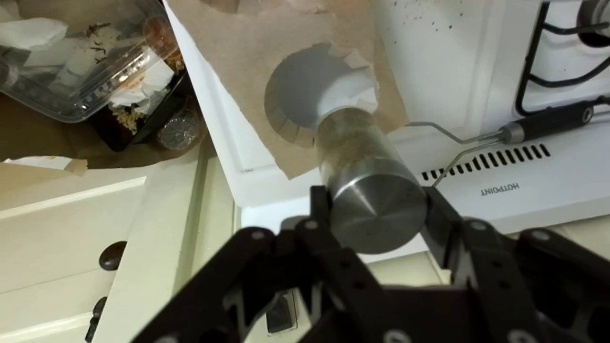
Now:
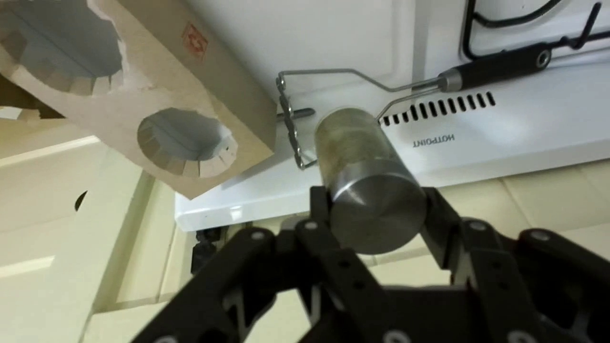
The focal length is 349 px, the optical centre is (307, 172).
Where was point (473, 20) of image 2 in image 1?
[529, 82]
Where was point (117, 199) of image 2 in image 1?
[165, 252]
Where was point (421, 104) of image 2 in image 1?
[481, 154]
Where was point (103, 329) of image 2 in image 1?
out of view
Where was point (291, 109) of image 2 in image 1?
hidden
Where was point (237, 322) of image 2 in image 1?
on the gripper
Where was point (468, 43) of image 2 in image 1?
[521, 101]
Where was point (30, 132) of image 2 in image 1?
[30, 181]
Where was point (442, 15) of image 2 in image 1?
[502, 76]
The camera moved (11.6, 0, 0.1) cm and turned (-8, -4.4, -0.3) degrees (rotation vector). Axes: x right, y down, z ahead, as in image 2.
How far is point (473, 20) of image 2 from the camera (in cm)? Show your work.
Same point in image 1: (529, 82)
Lens distortion: small
Without the rotation = (529, 82) rotated by (8, 4.4, 0.3) degrees = (582, 22)
Disparity in x = 582 - 473 = 109 px
Pixels from centre = 582 - 307 = 275 px
Depth = (focal length · move right - pixels from centre · move ahead) / disparity = (349 · 11.6 - 275 · 0.1) / 109 = (4048.4 - 27.5) / 109 = 4020.9 / 109 = 36.9 cm
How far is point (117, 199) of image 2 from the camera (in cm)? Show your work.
Same point in image 1: (165, 252)
Lens distortion: small
Without the rotation = (165, 252) rotated by (8, 4.4, 0.3) degrees = (198, 200)
Disparity in x = 198 - 117 = 81 px
Pixels from centre = 198 - 307 = -109 px
Depth = (focal length · move right - pixels from centre · move ahead) / disparity = (349 · 11.6 - (-109) · 0.1) / 81 = (4048.4 - (-10.9)) / 81 = 4059.3 / 81 = 50.1 cm
